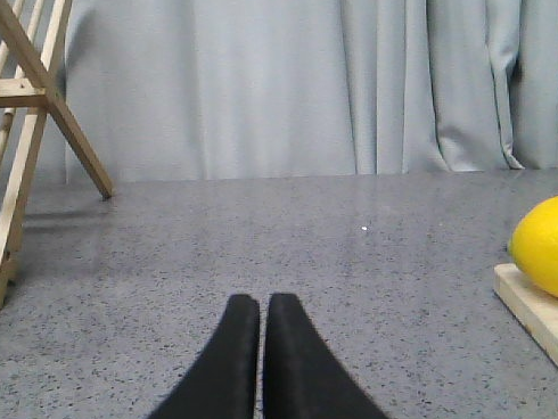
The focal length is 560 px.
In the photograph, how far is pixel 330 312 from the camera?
0.380 m

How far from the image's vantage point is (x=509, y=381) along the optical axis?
304 mm

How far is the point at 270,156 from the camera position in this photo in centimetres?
72.3

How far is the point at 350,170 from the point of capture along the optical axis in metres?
0.724

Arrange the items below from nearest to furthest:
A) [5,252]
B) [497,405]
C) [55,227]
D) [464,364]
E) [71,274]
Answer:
[497,405]
[464,364]
[5,252]
[71,274]
[55,227]

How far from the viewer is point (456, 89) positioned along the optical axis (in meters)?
0.686

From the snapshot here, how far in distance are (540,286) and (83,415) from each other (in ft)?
0.870

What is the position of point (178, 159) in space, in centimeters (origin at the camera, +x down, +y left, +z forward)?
(-6.4, 13.0, 71.6)

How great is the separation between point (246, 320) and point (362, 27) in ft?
2.076

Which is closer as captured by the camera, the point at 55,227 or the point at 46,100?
the point at 46,100

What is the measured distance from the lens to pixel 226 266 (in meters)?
0.456

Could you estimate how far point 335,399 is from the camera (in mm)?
74

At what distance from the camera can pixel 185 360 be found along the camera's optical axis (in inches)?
13.09

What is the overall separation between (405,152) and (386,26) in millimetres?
156

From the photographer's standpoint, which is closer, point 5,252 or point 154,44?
point 5,252

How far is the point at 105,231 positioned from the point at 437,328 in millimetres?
333

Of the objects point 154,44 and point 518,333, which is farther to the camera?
point 154,44

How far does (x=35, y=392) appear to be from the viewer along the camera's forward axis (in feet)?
1.012

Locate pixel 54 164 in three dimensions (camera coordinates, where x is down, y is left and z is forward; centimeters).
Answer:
(-5.7, 28.7, 70.9)

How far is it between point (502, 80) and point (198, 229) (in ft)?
1.305

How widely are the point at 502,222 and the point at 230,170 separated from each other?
340 mm

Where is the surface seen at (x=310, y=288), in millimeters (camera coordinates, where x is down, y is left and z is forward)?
(58, -23, 415)

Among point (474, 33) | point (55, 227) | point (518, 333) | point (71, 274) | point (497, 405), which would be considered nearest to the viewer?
point (497, 405)
